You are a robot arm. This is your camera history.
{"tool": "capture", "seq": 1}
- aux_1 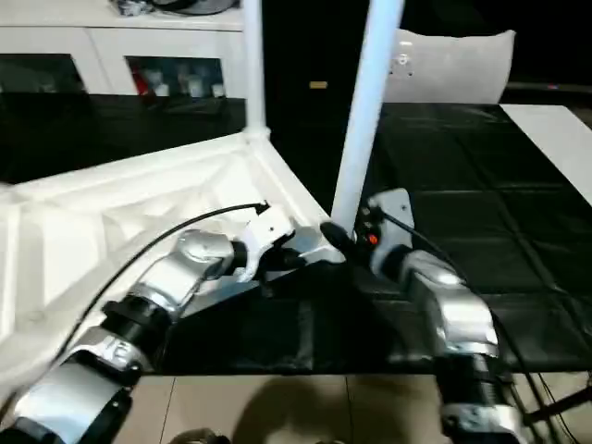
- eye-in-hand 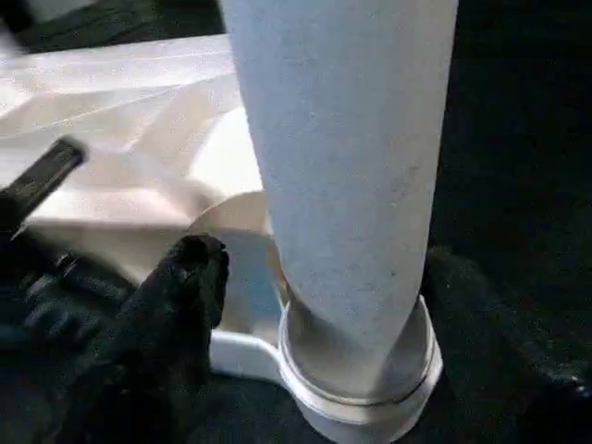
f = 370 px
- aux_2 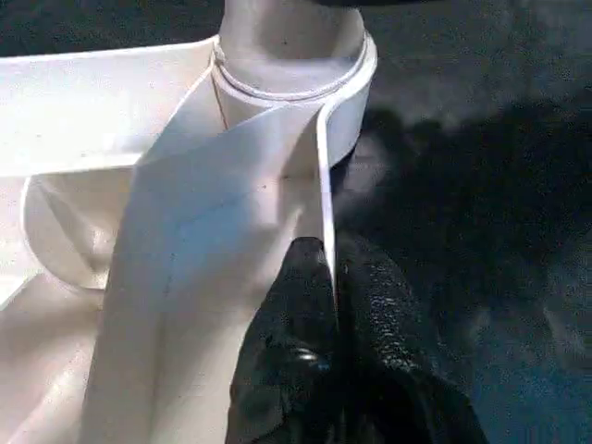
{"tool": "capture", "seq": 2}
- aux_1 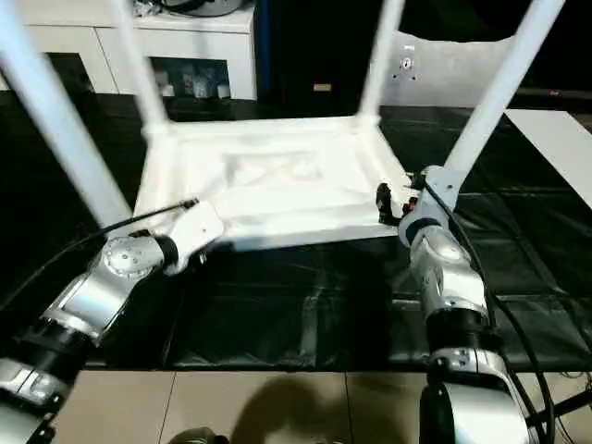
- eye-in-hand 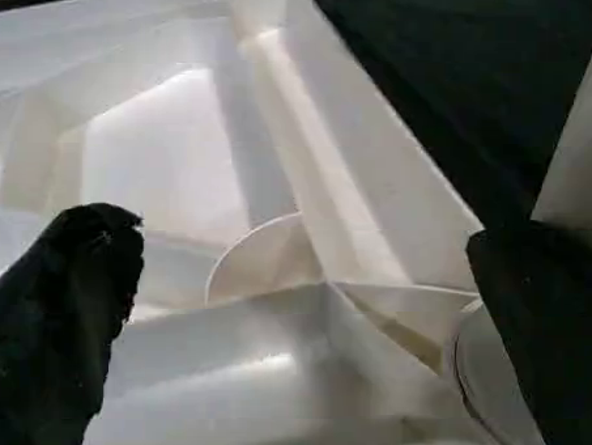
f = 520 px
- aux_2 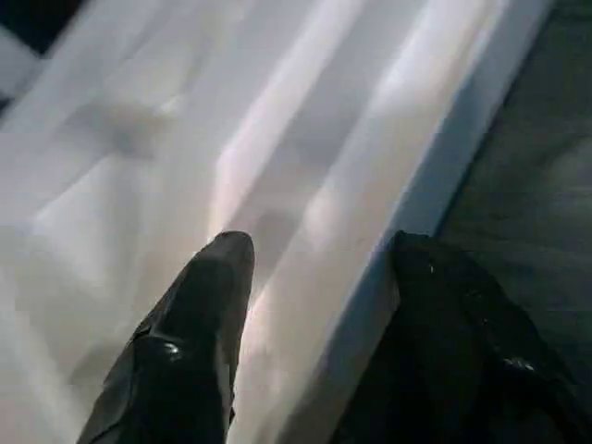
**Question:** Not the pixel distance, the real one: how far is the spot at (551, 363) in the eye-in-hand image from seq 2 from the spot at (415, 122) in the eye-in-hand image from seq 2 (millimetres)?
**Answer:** 288 mm

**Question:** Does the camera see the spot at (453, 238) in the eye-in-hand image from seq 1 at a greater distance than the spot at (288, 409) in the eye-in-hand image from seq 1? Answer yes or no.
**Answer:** Yes

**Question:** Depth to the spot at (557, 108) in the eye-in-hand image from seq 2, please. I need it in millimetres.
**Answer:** 340 mm

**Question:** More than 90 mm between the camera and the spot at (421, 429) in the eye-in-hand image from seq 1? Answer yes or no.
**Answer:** Yes

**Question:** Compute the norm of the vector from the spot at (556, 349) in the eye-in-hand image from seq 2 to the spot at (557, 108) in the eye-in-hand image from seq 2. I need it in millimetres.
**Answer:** 310 mm

